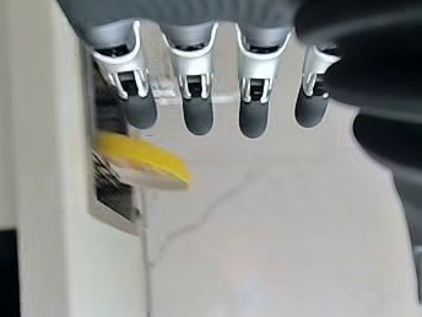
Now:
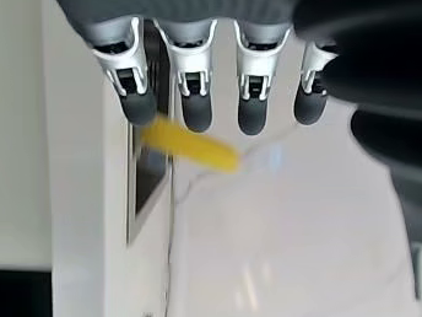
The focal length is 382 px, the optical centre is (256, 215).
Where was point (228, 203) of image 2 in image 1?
[202, 254]
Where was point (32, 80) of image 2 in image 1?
[7, 55]
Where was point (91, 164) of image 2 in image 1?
[55, 98]
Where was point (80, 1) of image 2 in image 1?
on the gripper
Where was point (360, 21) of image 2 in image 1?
on the gripper
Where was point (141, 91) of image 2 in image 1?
on the gripper
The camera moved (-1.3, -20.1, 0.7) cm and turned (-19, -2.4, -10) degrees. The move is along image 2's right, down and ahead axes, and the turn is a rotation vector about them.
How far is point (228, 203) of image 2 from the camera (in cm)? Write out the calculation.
Match in image 1: (202, 254)
Lens distortion: small
Corrected for the turn = (202, 254) rotated by (19, 2.4, 10) degrees = (222, 117)
Disparity in y = 117 - 203 = -86 px
Pixels from centre = 117 - 215 = -98 px
Depth = (focal length × move down - pixels from centre × move ahead) / disparity = (382 × (-20.1) - (-98) × 0.7) / (-86) = (-7678.2 - (-68.6)) / (-86) = -7609.6 / (-86) = 88.5 cm
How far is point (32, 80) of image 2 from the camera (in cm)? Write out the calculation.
Match in image 1: (7, 55)
Lens distortion: small
Corrected for the turn = (7, 55) rotated by (19, 2.4, 10) degrees = (20, -172)
Disparity in y = -172 - 80 = -252 px
Pixels from centre = -172 - 215 = -387 px
Depth = (focal length × move down - pixels from centre × move ahead) / disparity = (382 × (-20.1) - (-387) × 0.7) / (-252) = (-7678.2 - (-270.9)) / (-252) = -7407.3 / (-252) = 29.4 cm
